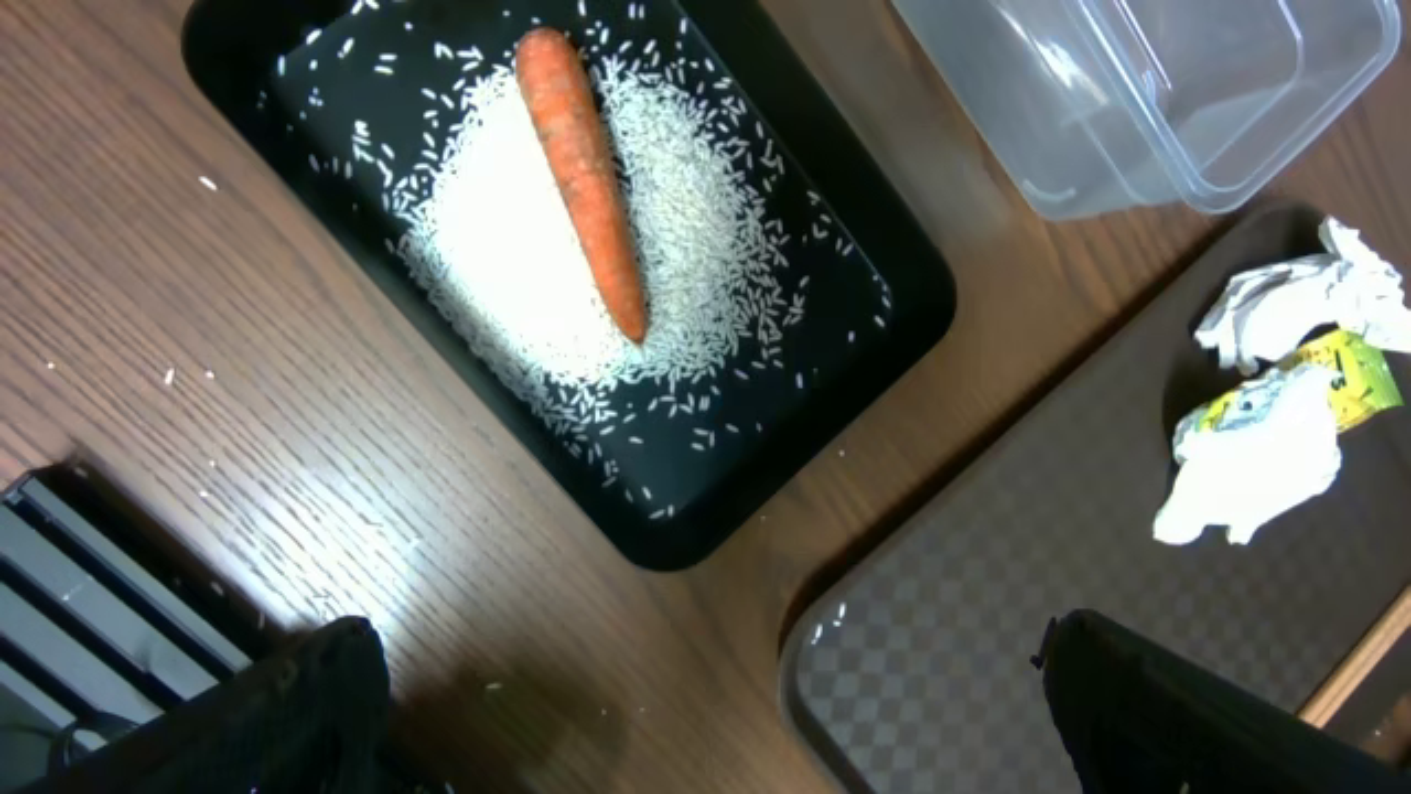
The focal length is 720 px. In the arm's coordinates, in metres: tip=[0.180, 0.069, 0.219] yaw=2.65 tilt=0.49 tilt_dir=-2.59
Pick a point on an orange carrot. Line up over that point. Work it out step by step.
Orange carrot: pixel (552, 76)
Spot straight below the gripper: (574, 456)
Offset right in the picture: about -0.012 m
Offset up in the picture: about 0.154 m
Picture right, in the arm's axes = (cos(yaw), sin(yaw)) = (cos(2.65), sin(2.65)) = (-0.882, 0.472)
Picture up, in the arm's axes = (-sin(yaw), cos(yaw)) = (-0.472, -0.882)
Move = offset right * picture right + offset up * picture up = -0.012 * (-0.882, 0.472) + 0.154 * (-0.472, -0.882) = (-0.062, -0.141) m
New position = tip + move = (0.180, 0.069) + (-0.062, -0.141) = (0.118, -0.072) m
Length of the move = sqrt((-0.062)^2 + (-0.141)^2) = 0.154 m
Lined up before moving (within 0.02 m)? 0.154 >= 0.02, so no
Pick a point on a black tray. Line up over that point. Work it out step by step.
Black tray: pixel (878, 276)
Spot straight below the gripper: (574, 456)
Offset right in the picture: about 0.143 m
Offset up in the picture: about 0.085 m
Picture right, in the arm's axes = (cos(yaw), sin(yaw)) = (cos(2.65), sin(2.65)) = (-0.882, 0.472)
Picture up, in the arm's axes = (-sin(yaw), cos(yaw)) = (-0.472, -0.882)
Move = offset right * picture right + offset up * picture up = 0.143 * (-0.882, 0.472) + 0.085 * (-0.472, -0.882) = (-0.166, -0.007) m
New position = tip + move = (0.180, 0.069) + (-0.166, -0.007) = (0.014, 0.062) m
Length of the move = sqrt((-0.166)^2 + (-0.007)^2) = 0.166 m
Lined up before moving (within 0.02 m)? 0.166 >= 0.02, so no
